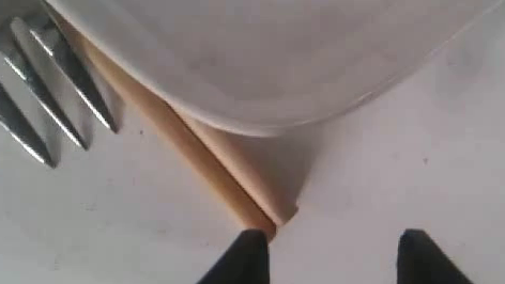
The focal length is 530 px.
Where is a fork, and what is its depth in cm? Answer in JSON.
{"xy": [23, 33], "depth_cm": 12.6}
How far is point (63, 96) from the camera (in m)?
0.129
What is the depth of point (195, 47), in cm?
13.6
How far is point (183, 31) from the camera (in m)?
0.136
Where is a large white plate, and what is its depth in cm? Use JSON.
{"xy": [265, 12], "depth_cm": 14.0}
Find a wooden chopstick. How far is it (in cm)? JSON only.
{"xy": [151, 106], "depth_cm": 13.3}
